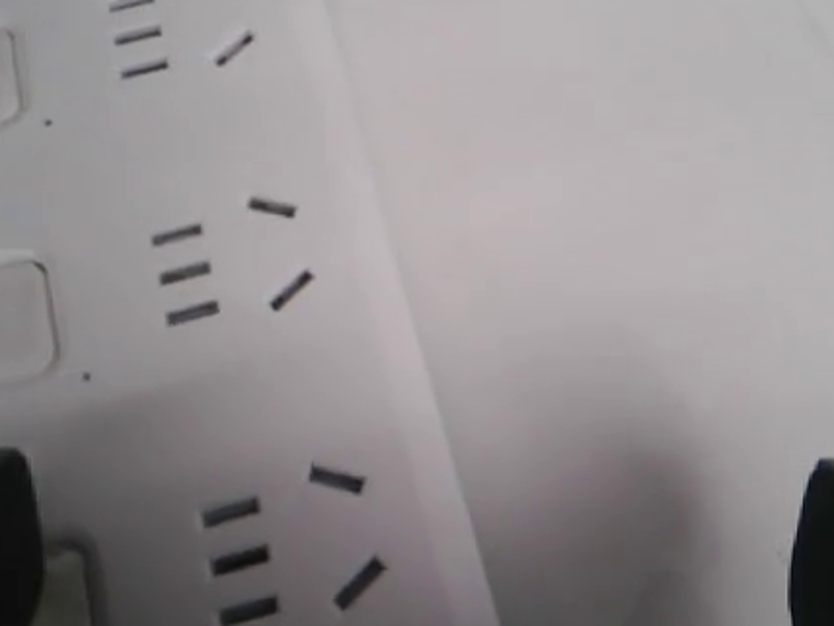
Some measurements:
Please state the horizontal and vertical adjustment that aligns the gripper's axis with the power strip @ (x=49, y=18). left: 54 millimeters, up: 63 millimeters
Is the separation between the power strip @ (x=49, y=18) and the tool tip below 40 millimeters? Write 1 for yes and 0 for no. 0
